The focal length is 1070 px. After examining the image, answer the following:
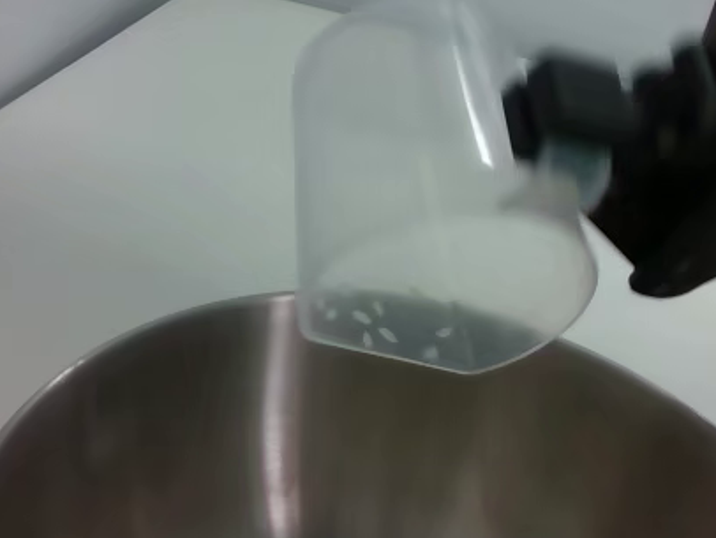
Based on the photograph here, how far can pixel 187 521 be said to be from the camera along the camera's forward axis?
336 millimetres

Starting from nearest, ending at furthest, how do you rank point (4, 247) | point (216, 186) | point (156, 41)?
1. point (4, 247)
2. point (216, 186)
3. point (156, 41)

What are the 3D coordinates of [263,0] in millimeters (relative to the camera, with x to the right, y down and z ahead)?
(-70, -201, 798)

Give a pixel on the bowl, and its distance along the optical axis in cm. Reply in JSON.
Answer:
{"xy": [85, 422], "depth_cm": 29.6}

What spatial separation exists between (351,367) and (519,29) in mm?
504

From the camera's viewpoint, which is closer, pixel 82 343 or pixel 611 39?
pixel 82 343

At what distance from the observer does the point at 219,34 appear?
735mm

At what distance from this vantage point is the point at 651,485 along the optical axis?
1.090 ft

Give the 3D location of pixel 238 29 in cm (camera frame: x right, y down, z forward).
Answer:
(-8.3, -16.8, 74.6)

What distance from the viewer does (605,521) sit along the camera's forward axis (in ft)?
1.119

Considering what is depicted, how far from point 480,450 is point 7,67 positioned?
0.397m

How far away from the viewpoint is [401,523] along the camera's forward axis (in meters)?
0.365

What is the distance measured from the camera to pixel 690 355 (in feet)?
1.645

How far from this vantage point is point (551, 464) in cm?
34.9

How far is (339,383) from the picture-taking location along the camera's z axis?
1.161 feet

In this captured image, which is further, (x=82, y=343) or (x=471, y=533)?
(x=82, y=343)

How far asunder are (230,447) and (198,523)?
25 mm

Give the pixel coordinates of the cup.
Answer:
(427,182)

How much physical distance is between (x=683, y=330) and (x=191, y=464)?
275 mm
